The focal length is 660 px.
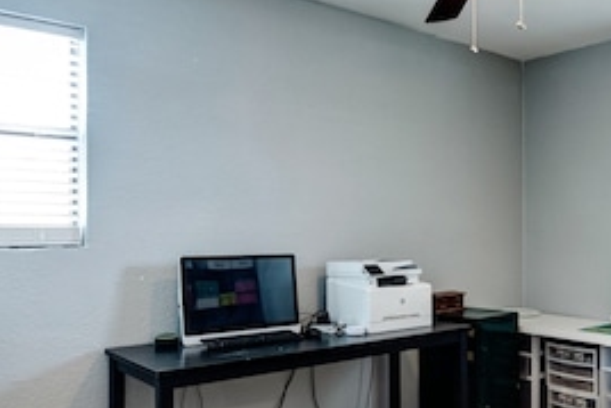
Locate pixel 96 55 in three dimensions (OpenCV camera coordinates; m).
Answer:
(-0.85, -0.61, 2.96)

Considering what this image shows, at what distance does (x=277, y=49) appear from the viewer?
136 inches

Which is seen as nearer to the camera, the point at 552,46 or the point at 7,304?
the point at 7,304

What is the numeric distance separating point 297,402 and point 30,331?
134 cm

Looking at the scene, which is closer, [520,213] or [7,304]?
[7,304]

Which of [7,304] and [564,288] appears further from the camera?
[564,288]

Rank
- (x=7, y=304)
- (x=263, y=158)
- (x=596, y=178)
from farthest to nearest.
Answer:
(x=596, y=178) > (x=263, y=158) > (x=7, y=304)

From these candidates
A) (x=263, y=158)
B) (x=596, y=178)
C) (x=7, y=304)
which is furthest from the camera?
(x=596, y=178)

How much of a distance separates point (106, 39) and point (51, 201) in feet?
2.36

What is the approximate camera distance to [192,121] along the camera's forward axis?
10.4 feet

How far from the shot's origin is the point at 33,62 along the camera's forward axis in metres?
2.88

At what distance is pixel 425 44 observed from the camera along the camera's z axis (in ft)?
13.3

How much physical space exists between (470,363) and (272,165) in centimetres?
153

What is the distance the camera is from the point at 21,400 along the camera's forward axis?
2.71 meters

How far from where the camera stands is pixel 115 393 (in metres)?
2.83

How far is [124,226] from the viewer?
298 cm

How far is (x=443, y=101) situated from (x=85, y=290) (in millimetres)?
2376

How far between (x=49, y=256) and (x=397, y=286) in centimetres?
156

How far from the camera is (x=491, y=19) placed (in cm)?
369

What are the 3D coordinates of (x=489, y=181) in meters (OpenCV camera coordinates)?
(1.25, -0.15, 4.33)

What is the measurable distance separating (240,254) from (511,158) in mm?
2201

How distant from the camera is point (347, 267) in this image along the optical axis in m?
3.31

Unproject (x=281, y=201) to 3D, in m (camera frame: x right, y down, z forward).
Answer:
(-0.10, 0.00, 3.42)
